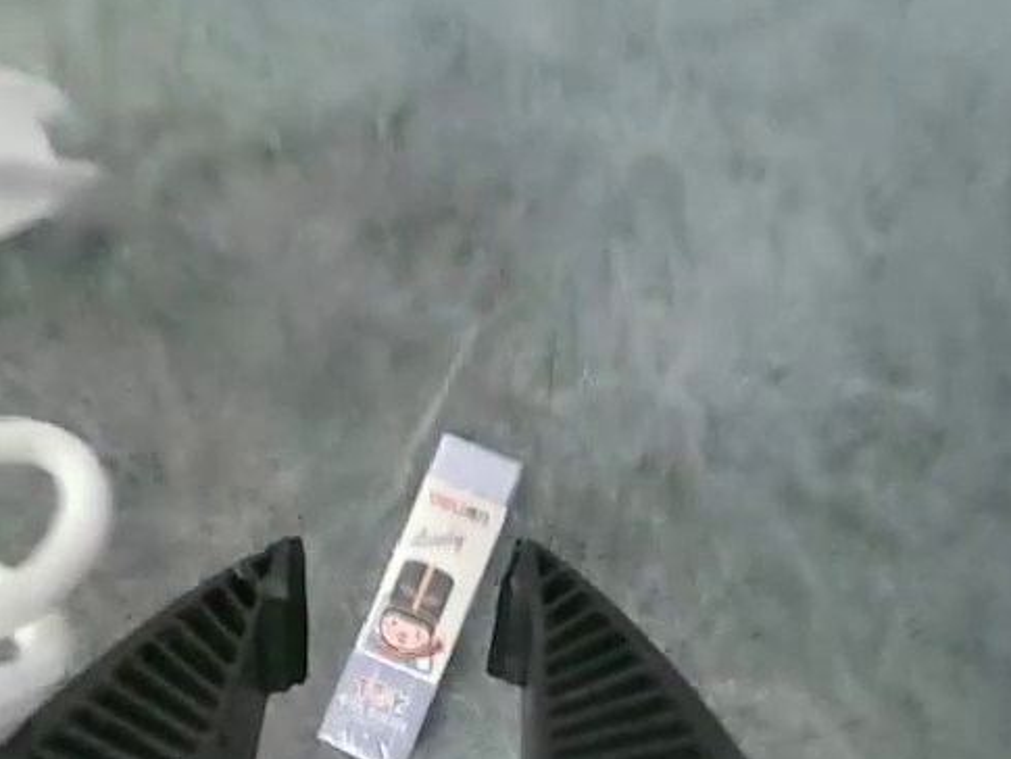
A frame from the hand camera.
**Question:** What's the small eraser's width?
**Answer:** About 0.016 metres.

**Question:** How far from the camera would you say the small eraser is?
**Answer:** Roughly 0.171 metres.

**Question:** Estimate the physical length of the small eraser from the picture.
**Answer:** I'd put the small eraser at 0.060 metres.

